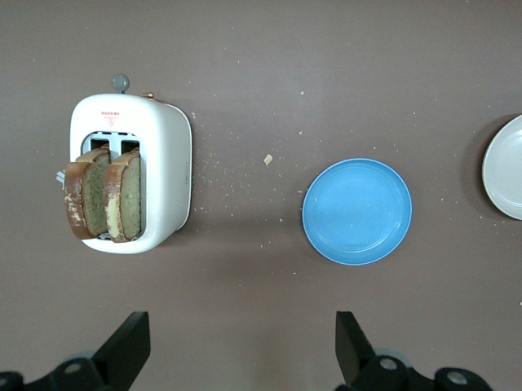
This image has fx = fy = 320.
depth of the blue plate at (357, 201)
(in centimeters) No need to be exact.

58 centimeters

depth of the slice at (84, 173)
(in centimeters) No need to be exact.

37 centimeters

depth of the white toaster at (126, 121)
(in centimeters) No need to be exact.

41 centimeters

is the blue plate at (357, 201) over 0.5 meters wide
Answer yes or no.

no

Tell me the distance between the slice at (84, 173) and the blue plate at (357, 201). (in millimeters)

442 millimeters

